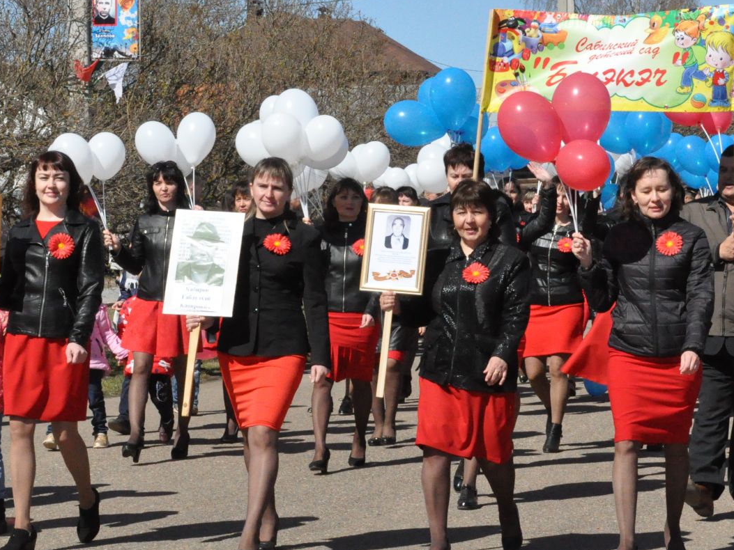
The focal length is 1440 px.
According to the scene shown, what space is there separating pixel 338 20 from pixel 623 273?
25145mm

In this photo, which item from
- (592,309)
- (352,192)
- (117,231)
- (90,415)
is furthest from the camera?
(117,231)

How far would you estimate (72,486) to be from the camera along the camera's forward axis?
30.6ft

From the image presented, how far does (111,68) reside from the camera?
20521mm

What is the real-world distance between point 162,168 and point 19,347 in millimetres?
3250

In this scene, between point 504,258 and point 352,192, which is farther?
point 352,192

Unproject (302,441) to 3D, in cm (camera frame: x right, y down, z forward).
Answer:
(-52, 133, 1157)

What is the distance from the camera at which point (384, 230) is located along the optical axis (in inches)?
291

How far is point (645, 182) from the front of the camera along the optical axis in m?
6.83

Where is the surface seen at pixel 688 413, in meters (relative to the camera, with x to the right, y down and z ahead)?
(1.51, 0.65, 6.71)

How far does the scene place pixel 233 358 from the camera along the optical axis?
7077 millimetres

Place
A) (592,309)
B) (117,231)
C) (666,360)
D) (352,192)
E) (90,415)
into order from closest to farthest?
(666,360)
(592,309)
(352,192)
(90,415)
(117,231)

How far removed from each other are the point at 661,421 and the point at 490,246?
1.16 m

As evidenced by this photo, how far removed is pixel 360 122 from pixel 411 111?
14741 millimetres

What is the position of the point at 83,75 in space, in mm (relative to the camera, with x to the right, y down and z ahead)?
(-3263, -2301, 16715)

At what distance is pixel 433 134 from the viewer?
44.4 ft

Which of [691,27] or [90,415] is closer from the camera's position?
[691,27]

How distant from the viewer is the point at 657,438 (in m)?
6.64

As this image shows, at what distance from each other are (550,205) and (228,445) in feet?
11.0

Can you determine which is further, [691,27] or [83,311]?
[691,27]

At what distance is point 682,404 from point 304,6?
84.2ft

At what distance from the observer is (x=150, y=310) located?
34.5 ft

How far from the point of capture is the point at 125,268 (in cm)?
1012
